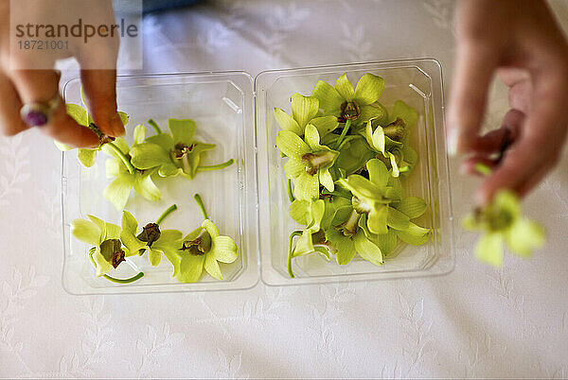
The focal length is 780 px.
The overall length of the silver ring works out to 0.021 meters.
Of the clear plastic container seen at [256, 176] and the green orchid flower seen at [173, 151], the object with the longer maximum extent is the clear plastic container.
